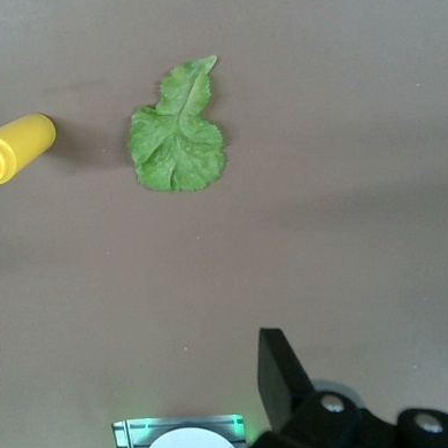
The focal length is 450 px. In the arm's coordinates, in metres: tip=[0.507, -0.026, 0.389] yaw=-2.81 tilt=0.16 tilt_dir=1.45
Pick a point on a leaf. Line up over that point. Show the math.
Leaf: at (175, 146)
Spot straight below the gripper: (171, 144)
Error right in the image ~ 0.005 m
Error up in the image ~ -0.002 m
Image right, in the arm's axes = (cos(yaw), sin(yaw)) = (cos(-2.81), sin(-2.81)) = (-0.946, -0.326)
Image up, in the arm's axes = (-sin(yaw), cos(yaw)) = (0.326, -0.946)
Move = error right * image right + error up * image up = 0.005 * (-0.946, -0.326) + (-0.002) * (0.326, -0.946) = (-0.005, 0.000) m
Goal = tip + move = (0.507, -0.026) + (-0.005, 0.000) = (0.502, -0.026) m
Distance to move = sqrt((-0.005)**2 + 0.000**2) = 0.005 m
Lined up before moving (within 0.02 m)? 0.005 < 0.02, so yes
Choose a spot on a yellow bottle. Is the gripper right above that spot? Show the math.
Yellow bottle: at (1, 152)
Spot straight below the gripper: (171, 144)
Error right in the image ~ -0.150 m
Error up in the image ~ 0.019 m
Image right, in the arm's axes = (cos(yaw), sin(yaw)) = (cos(-2.81), sin(-2.81)) = (-0.946, -0.326)
Image up, in the arm's axes = (-sin(yaw), cos(yaw)) = (0.326, -0.946)
Move = error right * image right + error up * image up = -0.150 * (-0.946, -0.326) + 0.019 * (0.326, -0.946) = (0.148, 0.031) m
Goal = tip + move = (0.507, -0.026) + (0.148, 0.031) = (0.655, 0.005) m
Distance to move = sqrt(0.148**2 + 0.031**2) = 0.151 m
Lined up (within 0.02 m)? 0.151 >= 0.02, so no
